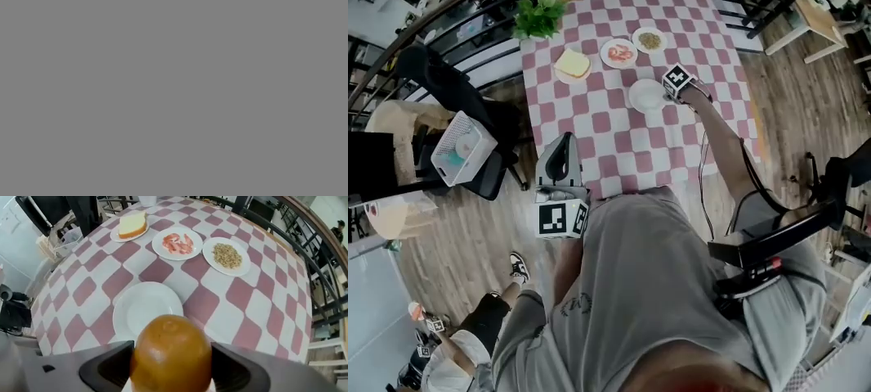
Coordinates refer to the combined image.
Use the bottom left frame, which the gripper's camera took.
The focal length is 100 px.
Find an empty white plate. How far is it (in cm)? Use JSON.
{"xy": [148, 308], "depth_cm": 21.8}
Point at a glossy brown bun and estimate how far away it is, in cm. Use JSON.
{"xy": [170, 360], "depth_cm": 5.8}
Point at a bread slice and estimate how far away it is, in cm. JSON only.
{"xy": [131, 226], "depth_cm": 30.0}
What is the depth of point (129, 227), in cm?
29.8
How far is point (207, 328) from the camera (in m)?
0.201
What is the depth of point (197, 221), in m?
0.345
